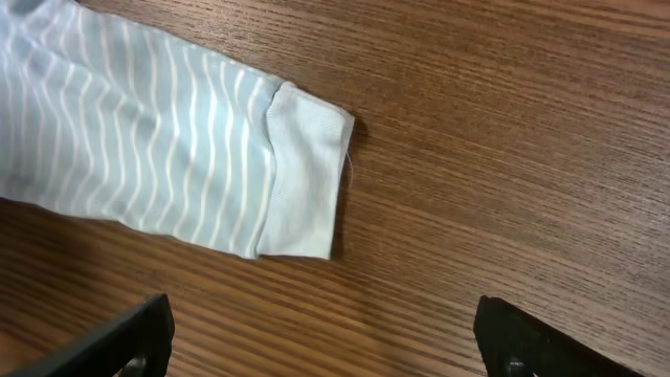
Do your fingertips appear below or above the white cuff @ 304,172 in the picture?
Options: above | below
below

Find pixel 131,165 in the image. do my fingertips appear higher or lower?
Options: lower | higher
lower

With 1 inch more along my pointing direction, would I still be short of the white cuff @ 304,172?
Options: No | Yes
Yes

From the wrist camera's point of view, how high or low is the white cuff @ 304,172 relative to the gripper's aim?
0.6 inches up

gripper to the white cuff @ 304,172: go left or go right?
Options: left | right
left

